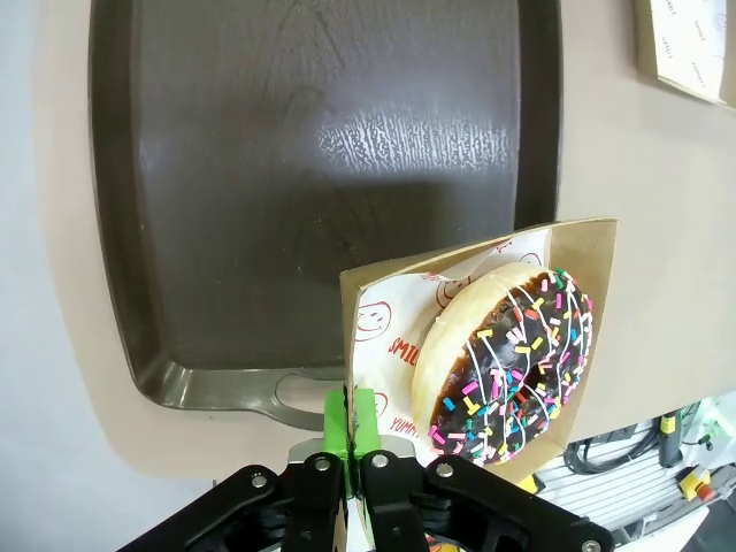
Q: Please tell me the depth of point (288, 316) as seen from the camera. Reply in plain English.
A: The distance between the camera and point (288, 316) comes out to 28.2 centimeters.
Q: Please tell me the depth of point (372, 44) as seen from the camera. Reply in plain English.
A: The distance between the camera and point (372, 44) comes out to 22.6 centimeters.
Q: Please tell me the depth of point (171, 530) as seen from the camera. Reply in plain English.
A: The distance between the camera and point (171, 530) comes out to 7.4 centimeters.
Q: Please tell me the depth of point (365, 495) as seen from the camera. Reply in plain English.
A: The distance between the camera and point (365, 495) comes out to 8.9 centimeters.
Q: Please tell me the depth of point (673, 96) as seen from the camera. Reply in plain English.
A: The distance between the camera and point (673, 96) comes out to 25.8 centimeters.
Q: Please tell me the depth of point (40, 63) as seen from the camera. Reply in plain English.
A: The distance between the camera and point (40, 63) comes out to 19.7 centimeters.
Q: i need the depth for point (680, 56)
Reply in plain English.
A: In camera coordinates, point (680, 56) has a depth of 24.2 centimeters.
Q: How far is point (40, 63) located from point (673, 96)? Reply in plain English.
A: The segment joining point (40, 63) and point (673, 96) has a length of 49.2 centimeters.
